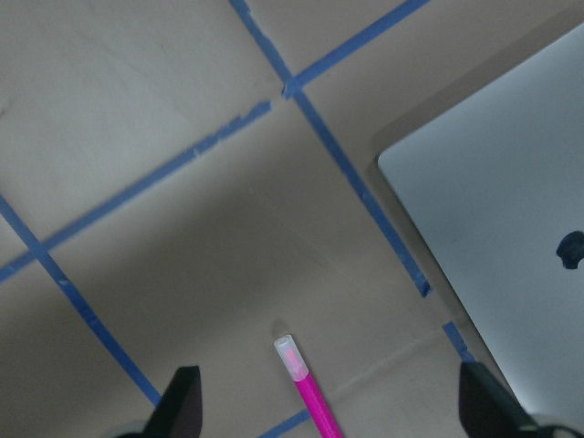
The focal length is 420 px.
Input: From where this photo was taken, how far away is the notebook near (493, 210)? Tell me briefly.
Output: I'd say 322 mm.
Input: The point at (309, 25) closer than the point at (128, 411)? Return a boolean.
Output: True
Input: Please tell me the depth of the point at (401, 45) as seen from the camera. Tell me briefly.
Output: Depth: 302 mm.
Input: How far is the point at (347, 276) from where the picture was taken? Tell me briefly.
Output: Roughly 331 mm from the viewpoint.
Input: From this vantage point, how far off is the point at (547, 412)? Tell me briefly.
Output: Depth: 355 mm.
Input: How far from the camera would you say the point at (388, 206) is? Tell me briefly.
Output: 323 mm, roughly.
